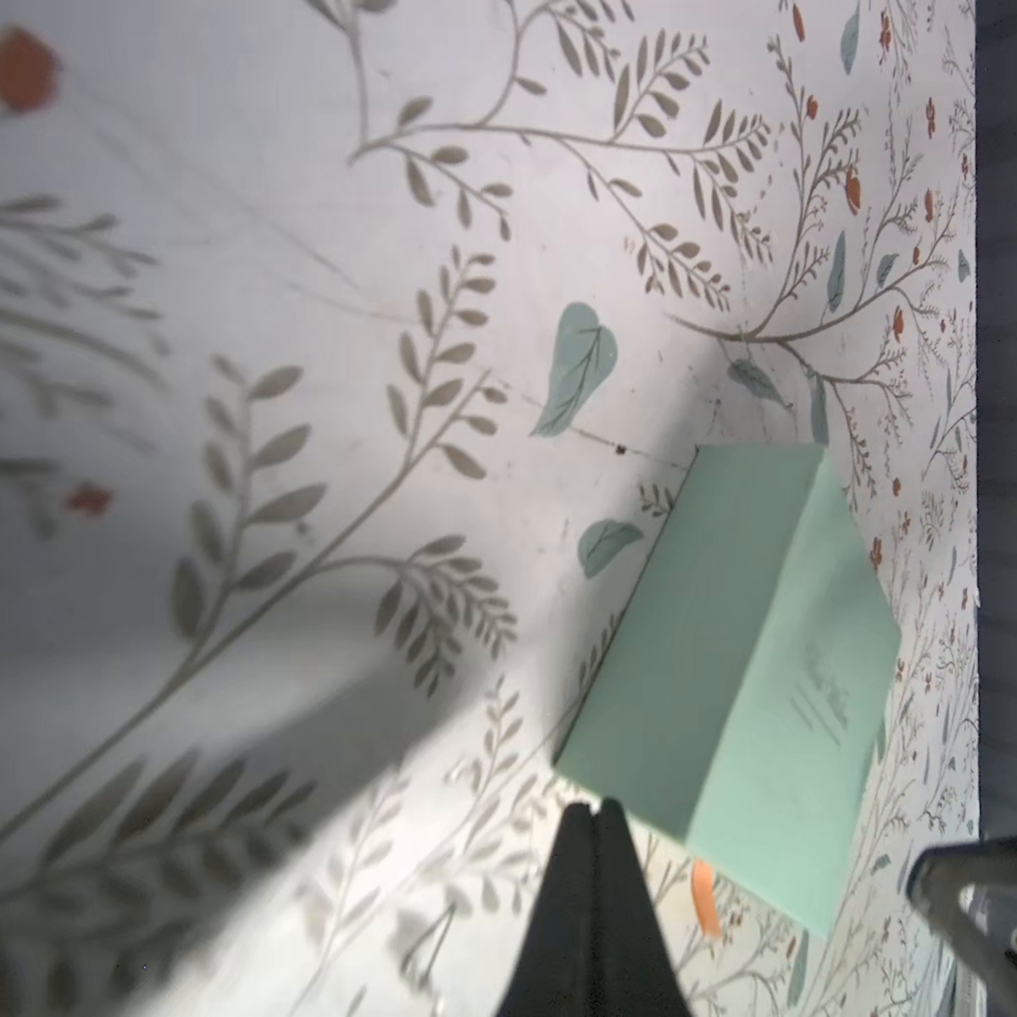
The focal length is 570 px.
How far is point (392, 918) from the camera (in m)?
0.10
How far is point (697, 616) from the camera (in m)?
0.13
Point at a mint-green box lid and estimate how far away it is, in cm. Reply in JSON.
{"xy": [727, 725], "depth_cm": 11.3}
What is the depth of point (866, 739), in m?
0.17
